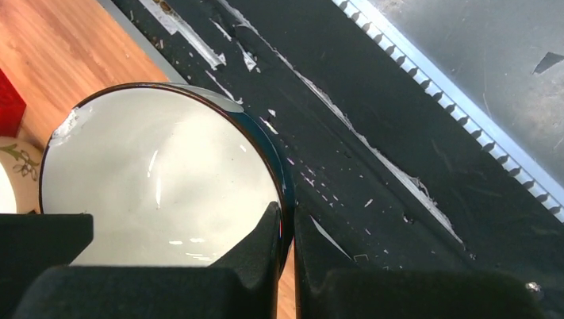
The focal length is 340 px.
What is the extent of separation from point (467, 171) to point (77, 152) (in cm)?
22.2

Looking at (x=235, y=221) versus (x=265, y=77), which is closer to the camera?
(x=235, y=221)

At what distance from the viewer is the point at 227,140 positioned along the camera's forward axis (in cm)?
16.2

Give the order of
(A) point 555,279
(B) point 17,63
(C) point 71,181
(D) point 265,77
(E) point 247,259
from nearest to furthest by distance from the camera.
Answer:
1. (E) point 247,259
2. (C) point 71,181
3. (A) point 555,279
4. (D) point 265,77
5. (B) point 17,63

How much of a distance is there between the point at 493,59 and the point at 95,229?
0.768ft

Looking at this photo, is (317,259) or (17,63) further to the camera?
(17,63)

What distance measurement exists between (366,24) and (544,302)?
21.6cm

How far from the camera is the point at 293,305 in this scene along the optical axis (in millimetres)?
332

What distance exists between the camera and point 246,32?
10.59 inches

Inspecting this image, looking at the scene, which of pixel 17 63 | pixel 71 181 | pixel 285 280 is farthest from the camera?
pixel 17 63

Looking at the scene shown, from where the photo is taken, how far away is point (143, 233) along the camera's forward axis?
18.1cm

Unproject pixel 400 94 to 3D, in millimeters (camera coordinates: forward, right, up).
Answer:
(225, 78, 43)

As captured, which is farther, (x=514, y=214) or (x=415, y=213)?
(x=415, y=213)

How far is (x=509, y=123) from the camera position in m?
0.199

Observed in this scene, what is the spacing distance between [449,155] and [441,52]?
65 millimetres

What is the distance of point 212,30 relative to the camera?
28.5cm

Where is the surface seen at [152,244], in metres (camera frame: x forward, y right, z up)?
(0.182, -0.069, -0.045)

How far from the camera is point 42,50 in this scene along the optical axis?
411 millimetres

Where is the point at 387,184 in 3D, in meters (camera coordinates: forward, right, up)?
(0.249, 0.077, -0.018)

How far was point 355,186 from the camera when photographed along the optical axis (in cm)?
26.3

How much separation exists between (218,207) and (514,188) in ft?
0.588

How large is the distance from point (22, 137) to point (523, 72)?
23.67 inches

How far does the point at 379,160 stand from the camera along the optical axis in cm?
24.6
